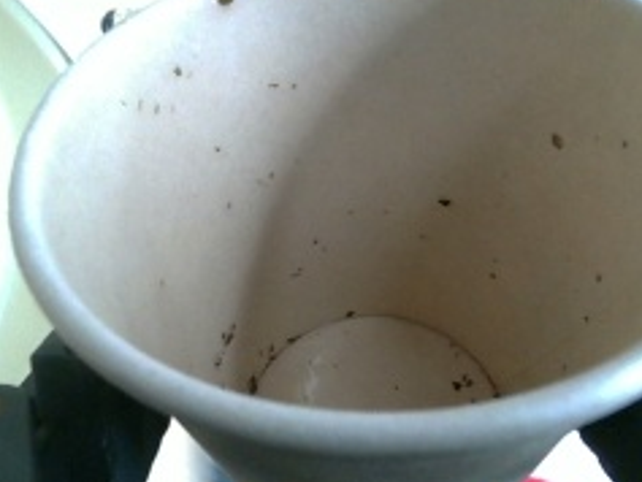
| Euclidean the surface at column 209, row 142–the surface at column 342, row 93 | 2.5 cm. |
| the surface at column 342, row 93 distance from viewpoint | 10.2 cm. |
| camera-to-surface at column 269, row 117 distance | 9.9 cm. |
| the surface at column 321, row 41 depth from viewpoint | 9.4 cm. |
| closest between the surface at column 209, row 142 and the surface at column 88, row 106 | The surface at column 88, row 106. |
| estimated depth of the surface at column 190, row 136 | 9.1 cm. |
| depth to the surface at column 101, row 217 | 7.6 cm. |
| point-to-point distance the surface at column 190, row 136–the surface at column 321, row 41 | 2.6 cm. |
